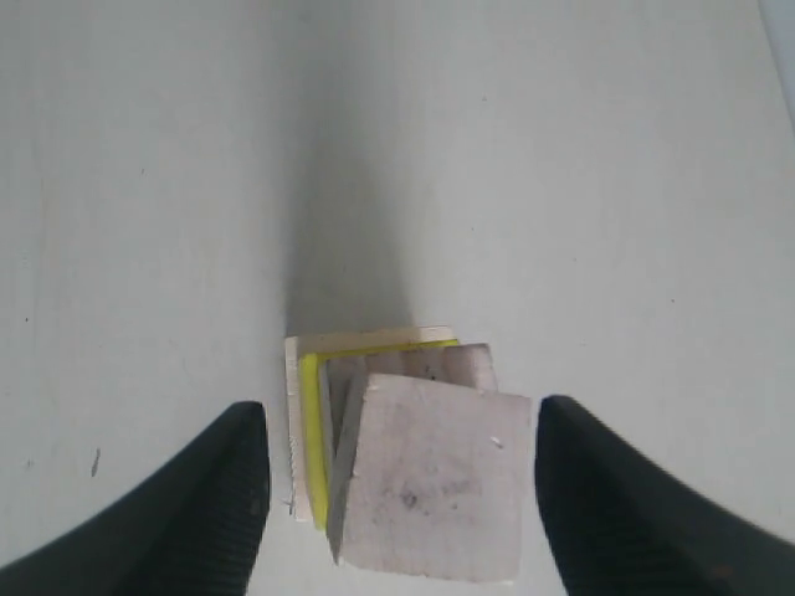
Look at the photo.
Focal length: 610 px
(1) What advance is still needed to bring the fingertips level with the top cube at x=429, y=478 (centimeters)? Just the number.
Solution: 1.0
